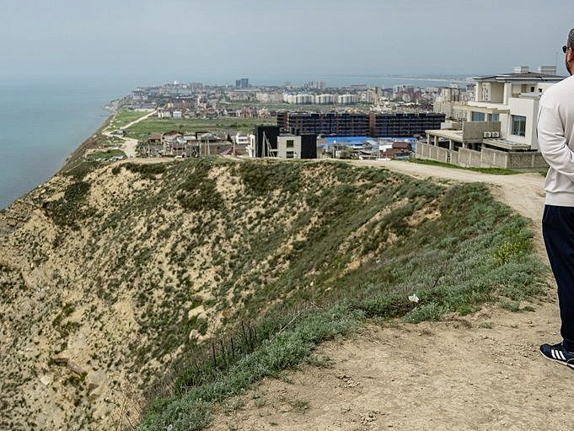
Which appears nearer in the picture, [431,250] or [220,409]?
[220,409]

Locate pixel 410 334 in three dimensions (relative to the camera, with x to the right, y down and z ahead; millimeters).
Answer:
(1428, 1372, 6521)

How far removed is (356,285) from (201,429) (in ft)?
24.8

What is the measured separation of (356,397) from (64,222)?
33550 millimetres

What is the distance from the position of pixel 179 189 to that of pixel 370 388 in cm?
2827

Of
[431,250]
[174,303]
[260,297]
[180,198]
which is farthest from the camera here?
[180,198]

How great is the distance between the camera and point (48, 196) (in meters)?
38.1

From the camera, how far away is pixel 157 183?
35.2 metres

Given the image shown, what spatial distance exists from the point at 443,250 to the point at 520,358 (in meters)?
6.32

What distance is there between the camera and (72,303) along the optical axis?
94.5 ft

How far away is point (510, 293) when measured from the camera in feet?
24.6

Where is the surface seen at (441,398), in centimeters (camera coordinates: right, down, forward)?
(136, 160, 497)

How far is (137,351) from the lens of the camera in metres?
22.7

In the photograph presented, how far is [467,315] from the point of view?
22.9ft

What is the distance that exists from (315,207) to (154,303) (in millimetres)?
8383

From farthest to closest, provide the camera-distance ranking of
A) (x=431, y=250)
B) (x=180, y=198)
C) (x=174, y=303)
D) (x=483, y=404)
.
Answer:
(x=180, y=198)
(x=174, y=303)
(x=431, y=250)
(x=483, y=404)

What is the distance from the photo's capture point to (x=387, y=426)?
460 centimetres

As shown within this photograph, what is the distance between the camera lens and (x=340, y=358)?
19.7 ft

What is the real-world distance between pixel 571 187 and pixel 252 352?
13.0 feet

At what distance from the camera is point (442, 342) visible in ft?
20.4

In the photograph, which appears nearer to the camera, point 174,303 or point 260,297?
point 260,297

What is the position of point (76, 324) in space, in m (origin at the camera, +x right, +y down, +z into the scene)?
(-10.19, 5.23, 27.23)
